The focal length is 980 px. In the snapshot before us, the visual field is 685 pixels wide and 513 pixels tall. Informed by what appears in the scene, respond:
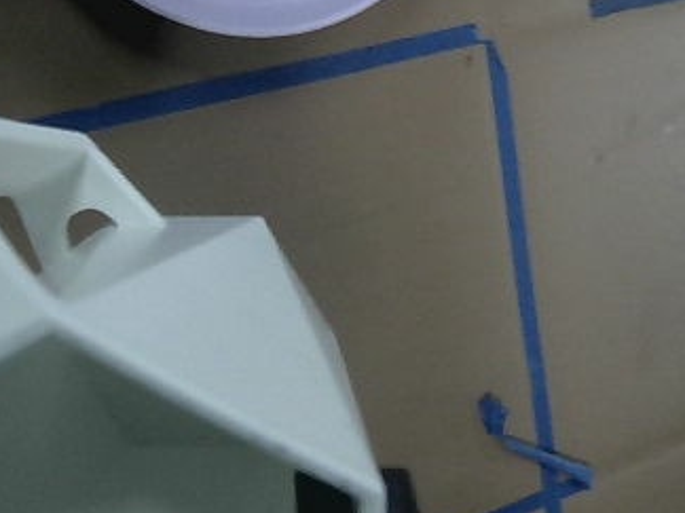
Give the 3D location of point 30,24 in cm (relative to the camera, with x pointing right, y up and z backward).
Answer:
(-11.6, 8.7, -35.4)

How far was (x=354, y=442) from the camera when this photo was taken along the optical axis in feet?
0.493

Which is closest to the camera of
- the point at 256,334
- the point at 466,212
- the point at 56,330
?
the point at 56,330

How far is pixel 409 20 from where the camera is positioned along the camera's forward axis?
1.387 feet

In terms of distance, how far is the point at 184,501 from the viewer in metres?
0.195

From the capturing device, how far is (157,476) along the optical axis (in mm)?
202

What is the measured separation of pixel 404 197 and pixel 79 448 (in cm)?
26.7

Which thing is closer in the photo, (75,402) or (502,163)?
(75,402)

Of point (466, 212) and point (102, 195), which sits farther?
point (466, 212)

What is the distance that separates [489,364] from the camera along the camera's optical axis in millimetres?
481

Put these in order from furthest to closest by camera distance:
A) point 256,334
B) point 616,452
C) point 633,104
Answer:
point 616,452 → point 633,104 → point 256,334

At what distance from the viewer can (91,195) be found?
0.205 meters

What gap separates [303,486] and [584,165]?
360 millimetres

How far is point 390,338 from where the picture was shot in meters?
0.454

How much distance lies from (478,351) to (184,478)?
294mm

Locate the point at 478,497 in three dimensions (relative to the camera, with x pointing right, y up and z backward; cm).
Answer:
(6.6, -11.7, -49.5)

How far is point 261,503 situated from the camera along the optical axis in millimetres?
185

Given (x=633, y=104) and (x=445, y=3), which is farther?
(x=633, y=104)

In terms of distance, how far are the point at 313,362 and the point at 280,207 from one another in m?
0.260

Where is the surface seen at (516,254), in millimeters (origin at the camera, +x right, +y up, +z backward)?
(83, 1, -475)

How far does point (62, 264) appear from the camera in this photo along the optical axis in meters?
0.188

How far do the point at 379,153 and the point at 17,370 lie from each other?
27.1 centimetres

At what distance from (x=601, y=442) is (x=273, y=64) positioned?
26.8cm
